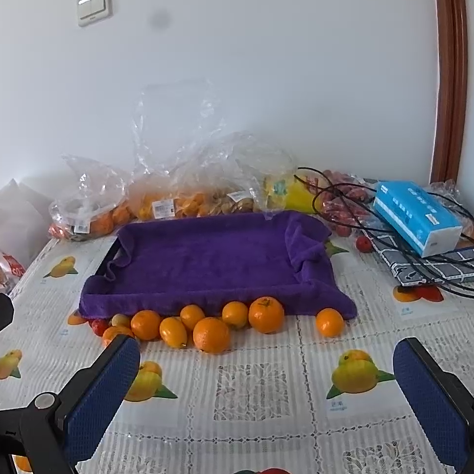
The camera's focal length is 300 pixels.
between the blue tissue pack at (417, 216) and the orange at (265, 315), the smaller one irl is the orange.
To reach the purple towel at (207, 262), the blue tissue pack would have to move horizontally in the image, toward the left.
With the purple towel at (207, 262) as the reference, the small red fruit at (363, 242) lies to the right in the picture.
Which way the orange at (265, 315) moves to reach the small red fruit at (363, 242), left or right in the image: right.
